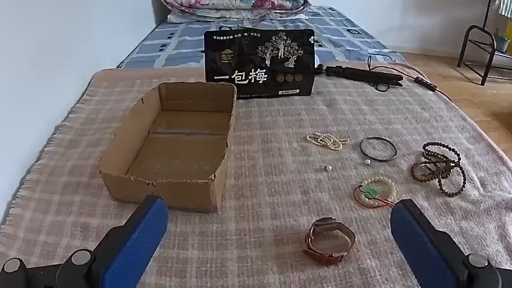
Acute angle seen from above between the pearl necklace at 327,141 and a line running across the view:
23 degrees
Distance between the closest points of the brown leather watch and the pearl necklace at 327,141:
17.2 centimeters
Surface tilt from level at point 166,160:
1 degree
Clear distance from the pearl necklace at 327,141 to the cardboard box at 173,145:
13.3 centimeters
